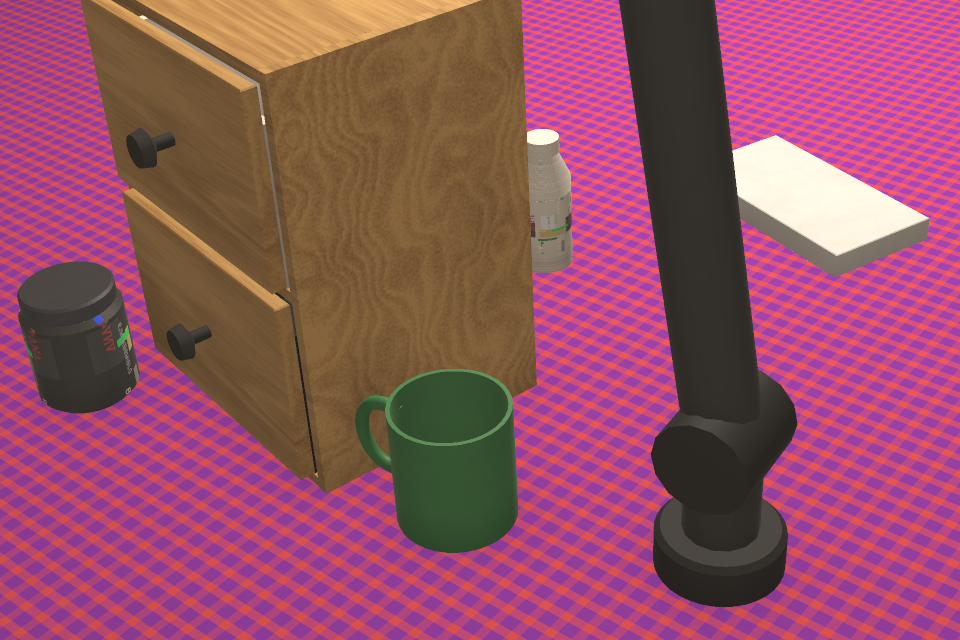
is the spot at [914, 233] further away than 64 centimetres from cam
Answer:
yes
For this image, determine the depth of the jar at [77, 337]. Answer in cm. Roughly is fine. Digits only.
Answer:
110
How far into the scene is the mug at [448, 477], counting from the camera (cm)? Roughly is fine. Digits only.
Answer:
96
